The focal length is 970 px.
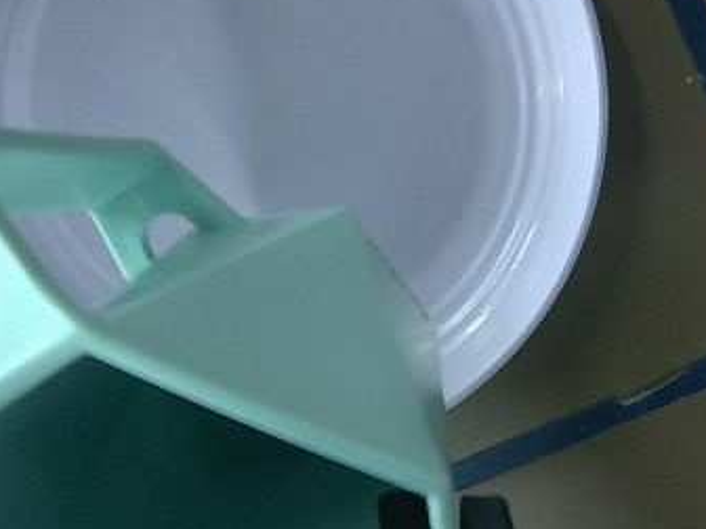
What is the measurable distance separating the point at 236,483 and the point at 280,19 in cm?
13.9

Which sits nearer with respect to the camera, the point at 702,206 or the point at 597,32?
the point at 597,32

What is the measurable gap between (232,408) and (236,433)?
0.346ft

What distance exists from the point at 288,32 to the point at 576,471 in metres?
0.164

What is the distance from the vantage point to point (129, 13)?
0.934 ft

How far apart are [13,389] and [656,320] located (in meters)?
0.221

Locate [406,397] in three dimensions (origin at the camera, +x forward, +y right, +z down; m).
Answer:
(0.145, 0.008, 0.020)

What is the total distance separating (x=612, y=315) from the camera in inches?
11.84

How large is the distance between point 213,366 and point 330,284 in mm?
57

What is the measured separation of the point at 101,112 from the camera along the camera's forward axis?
291 mm

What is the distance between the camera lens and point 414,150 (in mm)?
289

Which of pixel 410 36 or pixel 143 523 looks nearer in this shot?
pixel 143 523

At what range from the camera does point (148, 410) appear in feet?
0.667

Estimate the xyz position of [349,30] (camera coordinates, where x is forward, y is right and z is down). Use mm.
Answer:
(282, -1, -69)

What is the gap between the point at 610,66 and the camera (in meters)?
0.283

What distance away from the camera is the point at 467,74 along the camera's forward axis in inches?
11.08

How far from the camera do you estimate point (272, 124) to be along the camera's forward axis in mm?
290

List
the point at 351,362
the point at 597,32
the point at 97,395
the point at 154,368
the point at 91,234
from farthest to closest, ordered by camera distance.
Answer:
the point at 91,234, the point at 597,32, the point at 97,395, the point at 351,362, the point at 154,368

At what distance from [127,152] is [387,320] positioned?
0.107m

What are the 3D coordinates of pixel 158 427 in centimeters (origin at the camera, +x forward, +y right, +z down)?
(20.5, -4.0, 3.4)

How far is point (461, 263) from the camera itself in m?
0.293

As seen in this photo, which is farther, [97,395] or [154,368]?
[97,395]

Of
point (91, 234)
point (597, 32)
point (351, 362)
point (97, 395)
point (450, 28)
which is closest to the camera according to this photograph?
point (351, 362)
